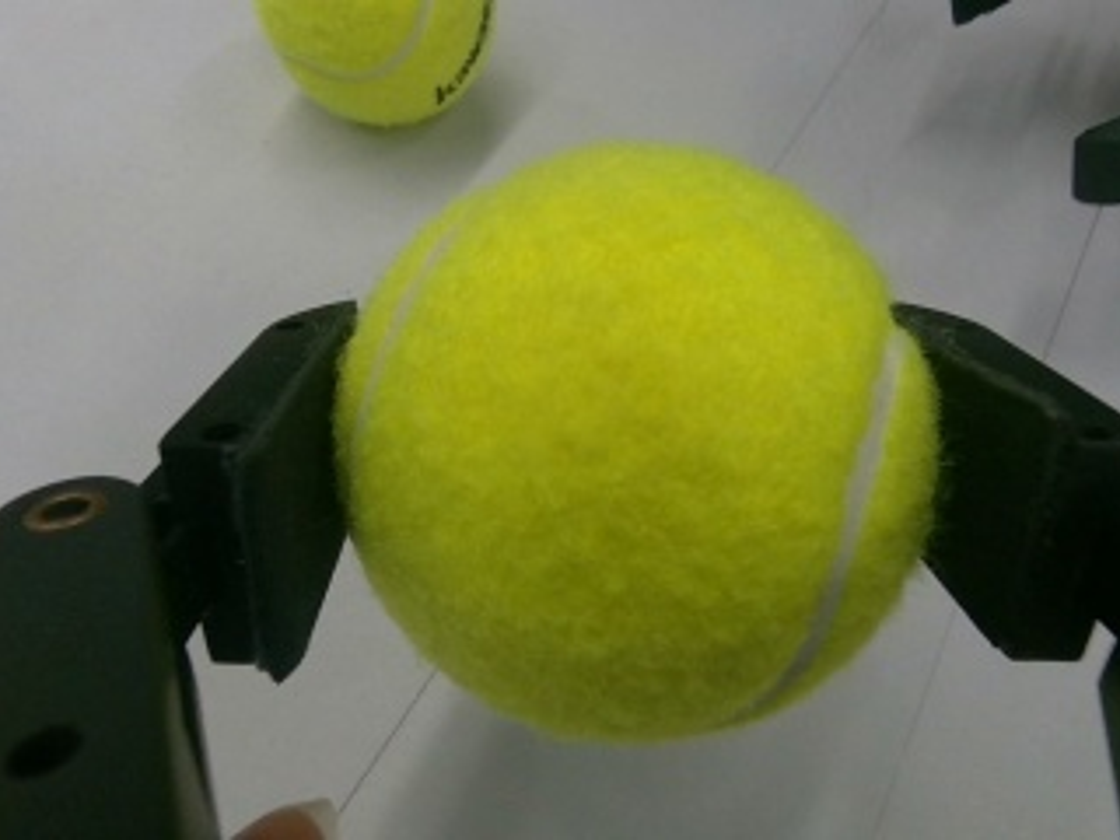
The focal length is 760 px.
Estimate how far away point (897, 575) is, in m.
0.08
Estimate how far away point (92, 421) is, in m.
0.18
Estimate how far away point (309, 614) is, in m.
0.09
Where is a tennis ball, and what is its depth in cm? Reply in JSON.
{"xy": [635, 439], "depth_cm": 7.4}
